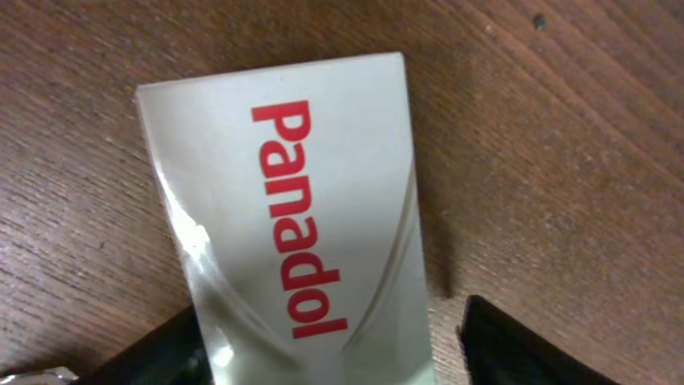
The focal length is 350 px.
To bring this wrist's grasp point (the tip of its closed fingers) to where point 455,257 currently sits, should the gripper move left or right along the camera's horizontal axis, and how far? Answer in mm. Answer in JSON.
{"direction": "right", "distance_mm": 34}

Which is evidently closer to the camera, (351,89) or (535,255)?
(351,89)

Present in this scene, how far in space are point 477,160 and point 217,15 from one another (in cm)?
8.1

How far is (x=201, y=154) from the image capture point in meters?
0.064

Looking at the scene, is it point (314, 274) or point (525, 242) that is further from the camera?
point (525, 242)

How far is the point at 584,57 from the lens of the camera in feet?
0.325

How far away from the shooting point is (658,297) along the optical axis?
113mm

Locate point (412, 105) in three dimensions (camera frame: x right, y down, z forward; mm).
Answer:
(19, -24, 95)

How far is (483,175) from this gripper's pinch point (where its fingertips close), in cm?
5.7

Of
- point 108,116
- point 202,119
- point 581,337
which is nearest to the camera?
point 202,119

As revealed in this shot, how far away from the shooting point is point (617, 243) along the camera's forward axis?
10.9cm

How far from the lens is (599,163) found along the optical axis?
104 mm

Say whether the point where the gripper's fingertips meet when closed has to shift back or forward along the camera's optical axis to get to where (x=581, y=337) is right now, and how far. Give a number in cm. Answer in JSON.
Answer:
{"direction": "forward", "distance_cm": 1.8}

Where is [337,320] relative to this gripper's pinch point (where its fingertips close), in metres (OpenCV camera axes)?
(0.000, -0.008, -0.024)

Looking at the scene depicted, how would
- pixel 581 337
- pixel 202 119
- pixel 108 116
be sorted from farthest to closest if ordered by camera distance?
pixel 581 337 → pixel 108 116 → pixel 202 119

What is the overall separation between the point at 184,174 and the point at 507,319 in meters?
0.075

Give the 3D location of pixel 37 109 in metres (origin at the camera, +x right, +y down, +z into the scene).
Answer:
(-0.079, -0.021, 0.088)

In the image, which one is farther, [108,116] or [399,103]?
[108,116]

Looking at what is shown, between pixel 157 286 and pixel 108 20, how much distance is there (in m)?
0.071

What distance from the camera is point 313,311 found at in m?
0.071

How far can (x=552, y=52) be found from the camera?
98mm

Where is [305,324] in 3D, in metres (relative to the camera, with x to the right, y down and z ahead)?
(-0.008, 0.027, 0.071)

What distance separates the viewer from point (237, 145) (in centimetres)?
6.5

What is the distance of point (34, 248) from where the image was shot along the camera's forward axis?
0.093 metres

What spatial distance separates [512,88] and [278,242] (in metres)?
0.079

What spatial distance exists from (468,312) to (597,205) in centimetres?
5.5

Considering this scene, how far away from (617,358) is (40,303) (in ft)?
0.587
